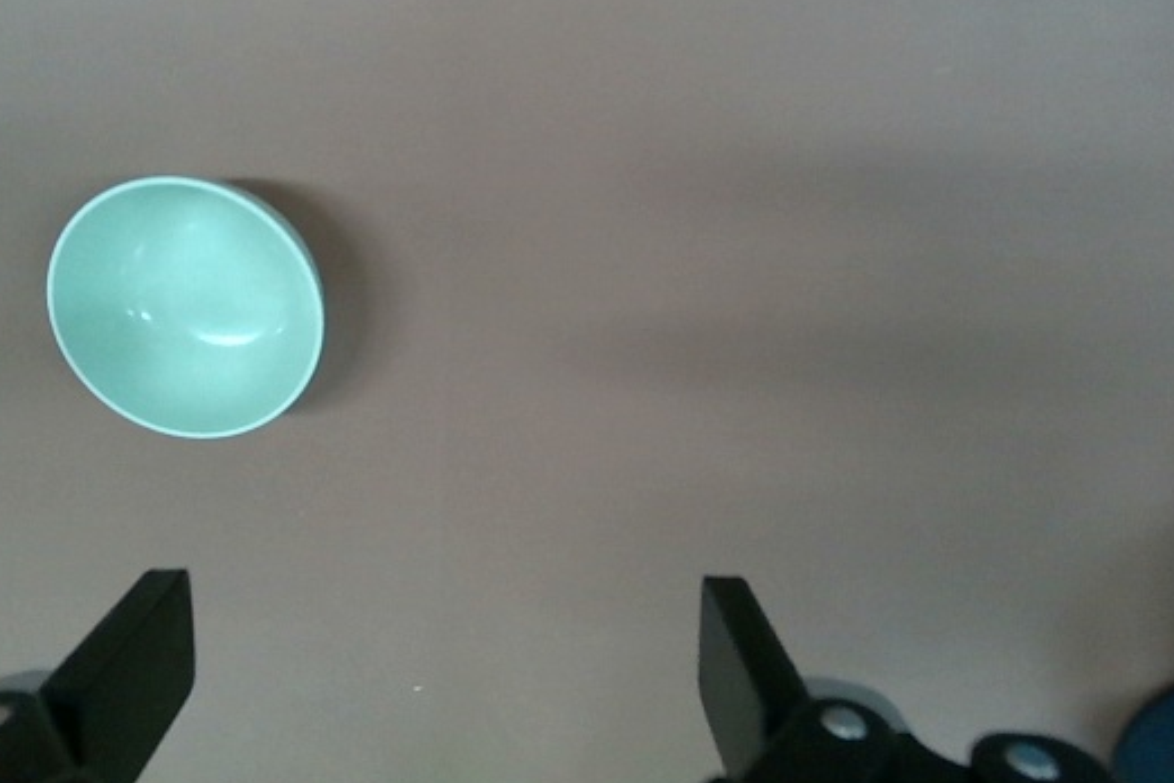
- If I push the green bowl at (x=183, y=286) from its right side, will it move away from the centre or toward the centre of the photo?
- away from the centre
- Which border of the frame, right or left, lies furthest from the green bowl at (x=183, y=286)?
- right
